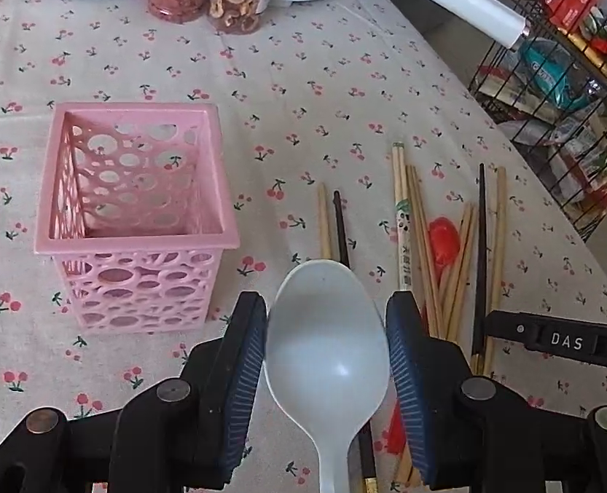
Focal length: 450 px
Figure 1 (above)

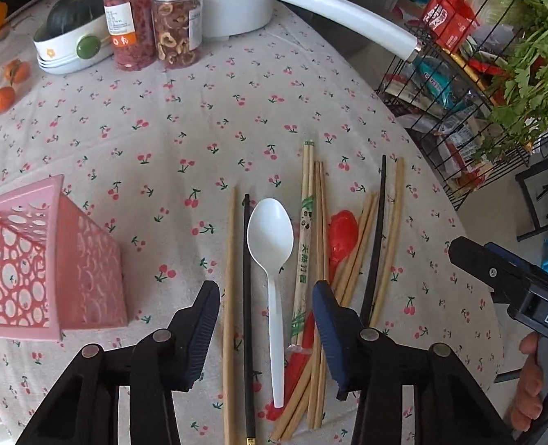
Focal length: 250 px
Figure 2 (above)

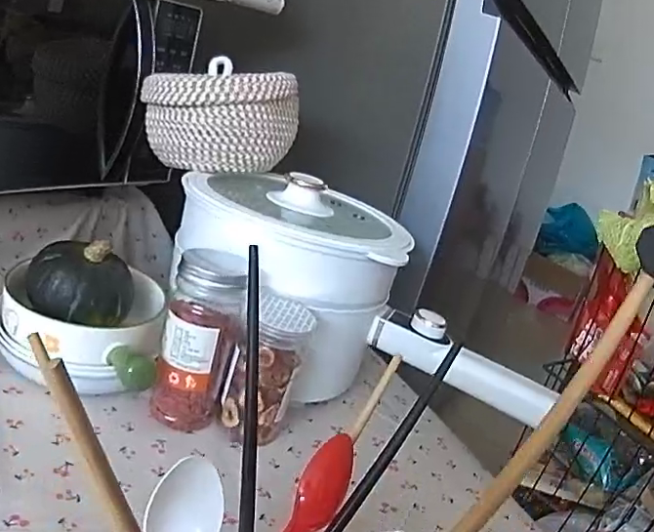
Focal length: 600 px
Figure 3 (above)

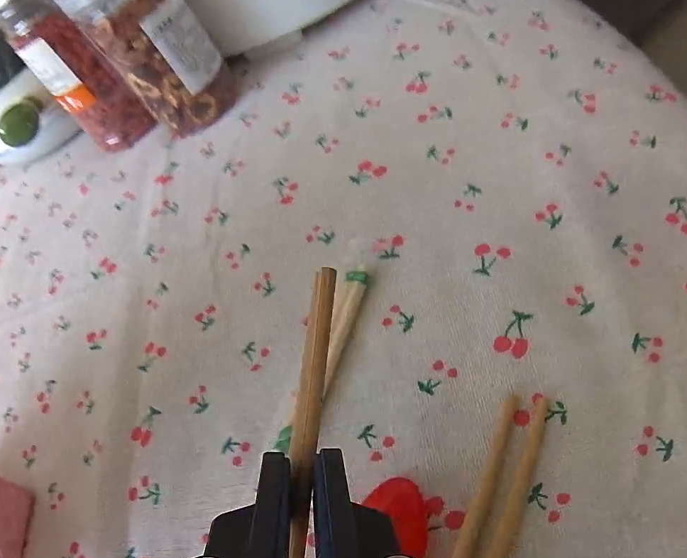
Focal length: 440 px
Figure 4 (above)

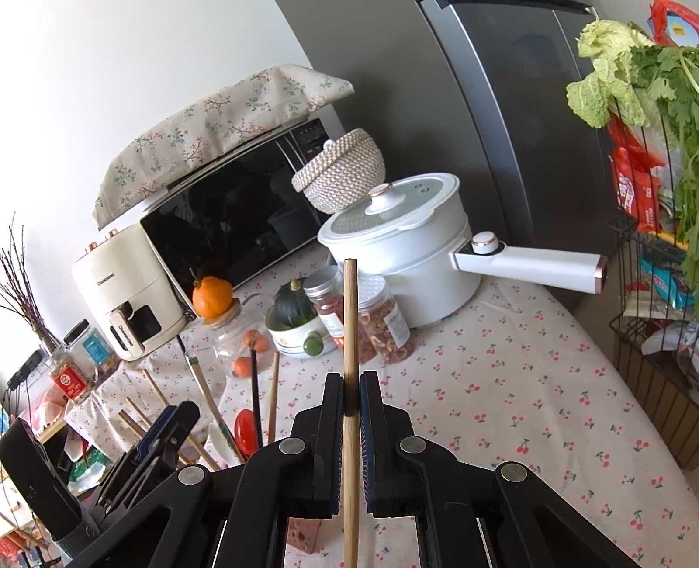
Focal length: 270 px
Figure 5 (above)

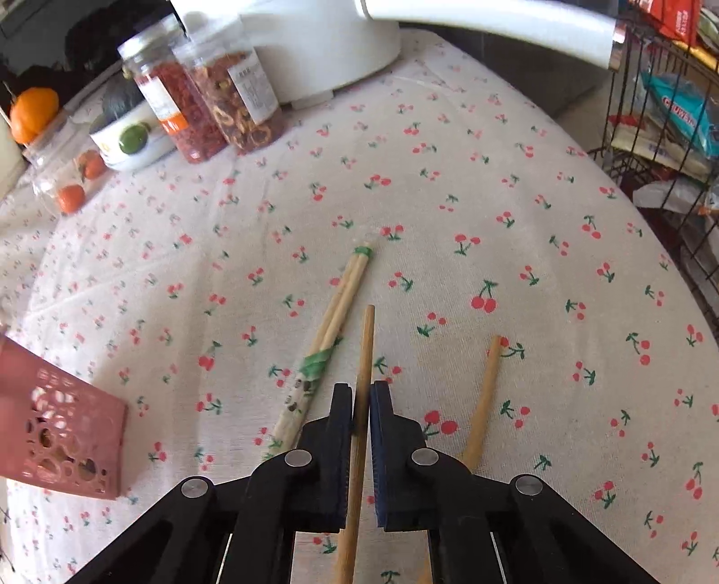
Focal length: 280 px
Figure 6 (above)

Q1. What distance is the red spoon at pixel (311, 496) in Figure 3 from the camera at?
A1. 24.9 centimetres

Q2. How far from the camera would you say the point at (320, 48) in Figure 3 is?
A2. 86.8 centimetres

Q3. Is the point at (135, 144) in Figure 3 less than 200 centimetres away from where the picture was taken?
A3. yes

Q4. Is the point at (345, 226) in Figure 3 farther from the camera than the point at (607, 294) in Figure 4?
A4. yes

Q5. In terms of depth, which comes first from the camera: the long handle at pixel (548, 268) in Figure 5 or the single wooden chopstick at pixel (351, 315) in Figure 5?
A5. the single wooden chopstick

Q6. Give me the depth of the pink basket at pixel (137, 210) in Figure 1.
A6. 24.7 centimetres

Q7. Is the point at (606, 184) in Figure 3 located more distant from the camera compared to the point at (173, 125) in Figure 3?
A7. yes

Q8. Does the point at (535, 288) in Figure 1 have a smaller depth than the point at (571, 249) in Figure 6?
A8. no

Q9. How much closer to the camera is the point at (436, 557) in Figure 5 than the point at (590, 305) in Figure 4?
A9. 12.9 centimetres

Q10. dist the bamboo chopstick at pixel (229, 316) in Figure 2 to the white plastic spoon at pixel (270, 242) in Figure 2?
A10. 6.5 centimetres

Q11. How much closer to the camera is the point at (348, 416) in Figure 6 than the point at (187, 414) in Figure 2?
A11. 4.3 centimetres

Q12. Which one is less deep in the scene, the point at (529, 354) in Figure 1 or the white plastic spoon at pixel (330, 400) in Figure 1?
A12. the white plastic spoon at pixel (330, 400) in Figure 1

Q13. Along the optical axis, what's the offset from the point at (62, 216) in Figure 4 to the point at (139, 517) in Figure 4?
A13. -13.6 centimetres

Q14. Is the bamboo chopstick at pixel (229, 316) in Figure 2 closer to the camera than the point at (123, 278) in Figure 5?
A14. yes

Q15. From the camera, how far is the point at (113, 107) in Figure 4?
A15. 31.1 centimetres

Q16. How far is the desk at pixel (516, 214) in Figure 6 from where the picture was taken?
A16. 17.8 centimetres

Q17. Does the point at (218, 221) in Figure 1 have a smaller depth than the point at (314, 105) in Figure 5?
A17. yes

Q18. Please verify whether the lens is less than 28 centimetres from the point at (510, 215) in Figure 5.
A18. no

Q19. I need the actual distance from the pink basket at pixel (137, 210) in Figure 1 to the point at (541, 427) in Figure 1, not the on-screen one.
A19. 23.2 centimetres

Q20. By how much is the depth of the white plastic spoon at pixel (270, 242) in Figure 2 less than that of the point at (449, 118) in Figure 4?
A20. 5.1 centimetres

